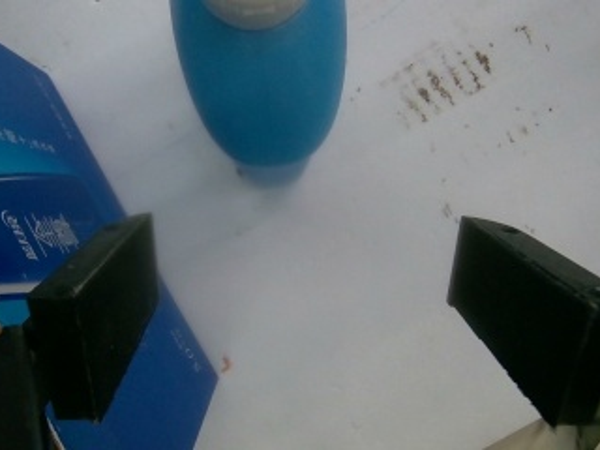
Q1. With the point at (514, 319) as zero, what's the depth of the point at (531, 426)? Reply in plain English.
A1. Roughly 21.6 cm.

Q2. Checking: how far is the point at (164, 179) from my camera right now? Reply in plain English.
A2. Approximately 27.6 cm.

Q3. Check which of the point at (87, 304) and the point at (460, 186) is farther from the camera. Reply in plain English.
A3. The more distant is the point at (460, 186).

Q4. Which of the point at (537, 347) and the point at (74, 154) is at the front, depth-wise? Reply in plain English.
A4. Pretty sure it's the point at (537, 347).

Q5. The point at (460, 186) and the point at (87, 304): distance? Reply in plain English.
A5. Just about 26.8 cm.

